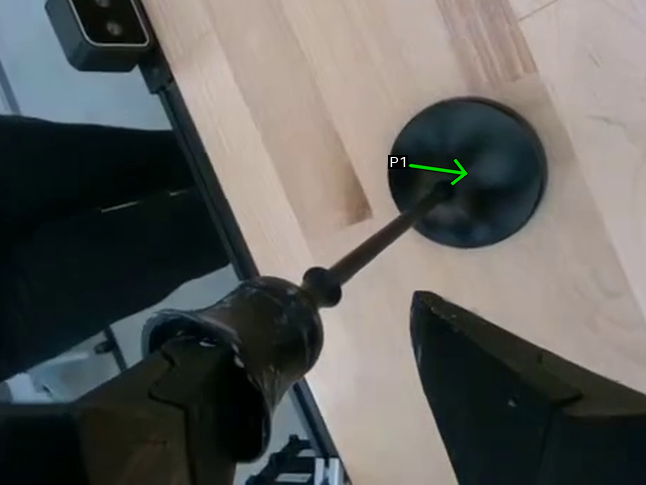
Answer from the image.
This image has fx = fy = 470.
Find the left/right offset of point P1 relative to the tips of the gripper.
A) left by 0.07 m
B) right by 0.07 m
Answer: B
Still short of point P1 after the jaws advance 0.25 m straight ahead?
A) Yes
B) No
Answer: B
